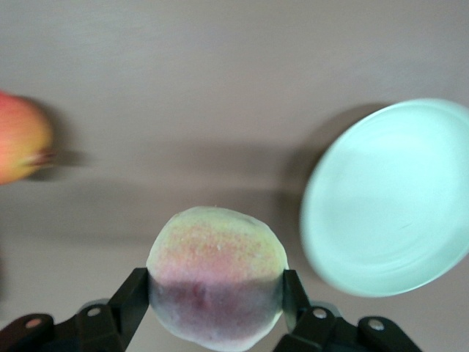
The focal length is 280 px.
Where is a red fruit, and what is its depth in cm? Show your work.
Position in the image: (25, 127)
Endpoints: (26, 100), (26, 176)
Size in pixels = 176 − 100 = 76 px
True size ≈ 6.1 cm
Distance = focal length × true size / size in pixels = 280 × 6.1 / 76 = 22.5 cm
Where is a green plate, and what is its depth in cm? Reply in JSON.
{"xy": [385, 216], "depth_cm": 33.2}
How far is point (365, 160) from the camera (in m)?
0.308
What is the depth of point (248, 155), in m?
0.295
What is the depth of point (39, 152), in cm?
22.5
